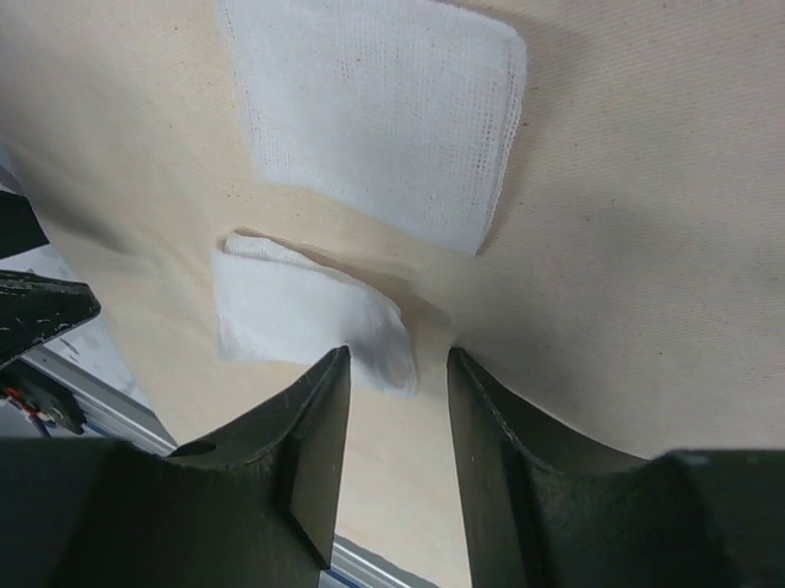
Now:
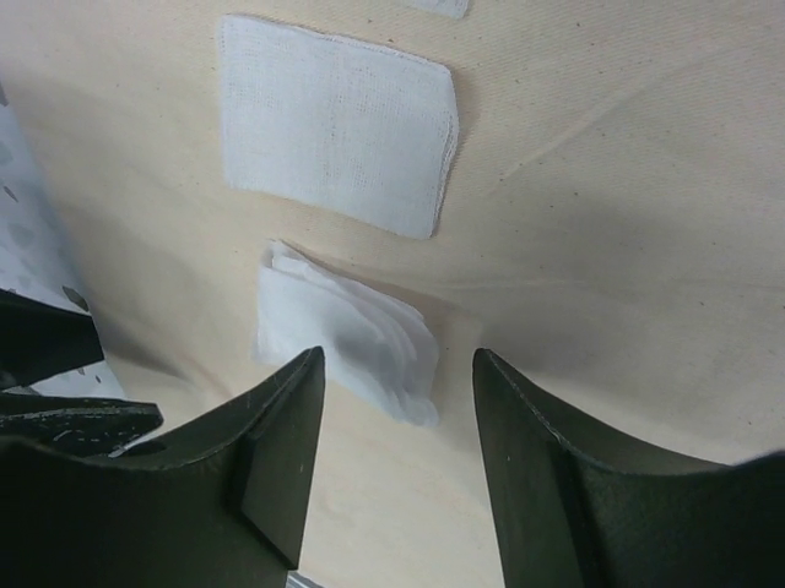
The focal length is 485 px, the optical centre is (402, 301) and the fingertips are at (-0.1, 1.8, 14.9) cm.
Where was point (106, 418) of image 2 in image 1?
[12, 295]
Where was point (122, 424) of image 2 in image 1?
[38, 307]
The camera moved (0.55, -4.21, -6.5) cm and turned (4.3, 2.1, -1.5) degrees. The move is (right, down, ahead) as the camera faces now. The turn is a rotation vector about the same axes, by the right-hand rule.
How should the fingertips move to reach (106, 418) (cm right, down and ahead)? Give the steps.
Same point in image 1: (12, 295)
Lens distortion: small
Corrected for the turn = (12, 295) rotated by (-4.3, -2.1, 1.5) degrees = (-19, 321)
Disparity in x = -19 - 106 = -125 px
Pixels from centre = -19 - 402 = -421 px
Depth = (focal length * move right - pixels from centre * move ahead) / disparity = (485 * 0.55 - (-421) * (-6.5)) / (-125) = (266.75 - 2736.5) / (-125) = -2469.75 / (-125) = 19.8 cm
Right of the camera: about -12.3 cm
Down from the camera: about 4.8 cm
From the fingertips = (right, down, depth) - fingertips = (-12.3, 4.8, 19.8) - (-0.1, 1.8, 14.9) = (-12.2, 3.0, 4.9) cm
Between the fingers? no
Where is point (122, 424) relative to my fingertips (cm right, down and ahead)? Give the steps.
Same point in image 1: (38, 307)
Lens distortion: small
Corrected for the turn = (38, 307) rotated by (-4.3, -2.1, 1.5) degrees = (8, 334)
Disparity in x = 8 - 122 = -114 px
Pixels from centre = 8 - 402 = -394 px
Depth = (focal length * move right - pixels from centre * move ahead) / disparity = (485 * 0.55 - (-394) * (-6.5)) / (-114) = (266.75 - 2561) / (-114) = -2294.25 / (-114) = 20.1 cm
Right of the camera: about -11.8 cm
Down from the camera: about 5.2 cm
From the fingertips = (right, down, depth) - fingertips = (-11.8, 5.2, 20.1) - (-0.1, 1.8, 14.9) = (-11.7, 3.4, 5.2) cm
Between the fingers? no
